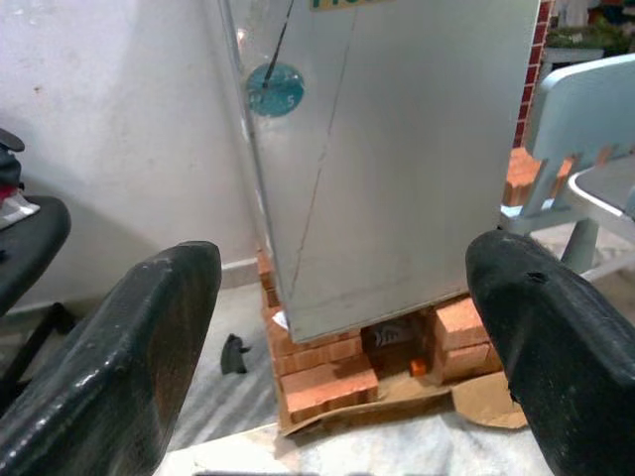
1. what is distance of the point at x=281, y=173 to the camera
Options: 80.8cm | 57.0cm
57.0cm
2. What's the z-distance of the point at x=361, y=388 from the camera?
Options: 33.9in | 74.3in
33.9in
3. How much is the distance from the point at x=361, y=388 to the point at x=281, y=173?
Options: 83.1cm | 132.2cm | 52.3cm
52.3cm
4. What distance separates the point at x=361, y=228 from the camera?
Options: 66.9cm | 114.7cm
66.9cm
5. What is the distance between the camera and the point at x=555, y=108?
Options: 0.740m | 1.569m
0.740m
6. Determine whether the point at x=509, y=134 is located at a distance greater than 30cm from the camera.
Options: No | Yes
Yes
